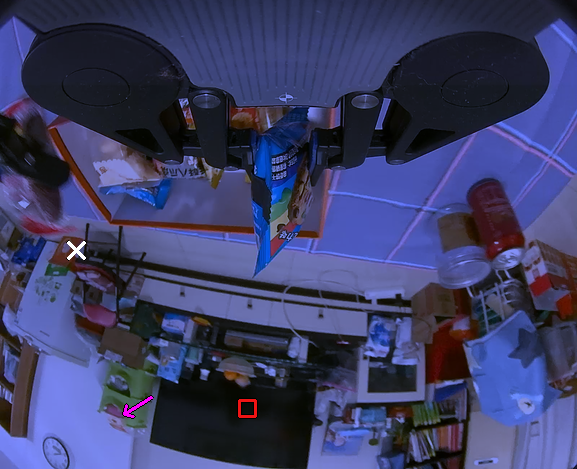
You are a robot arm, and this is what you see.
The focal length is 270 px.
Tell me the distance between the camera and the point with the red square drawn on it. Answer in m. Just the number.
1.44
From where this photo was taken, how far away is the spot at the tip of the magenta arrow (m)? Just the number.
1.31
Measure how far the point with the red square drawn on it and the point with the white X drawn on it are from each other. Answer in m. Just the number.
1.53
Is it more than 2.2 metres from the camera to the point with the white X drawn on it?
no
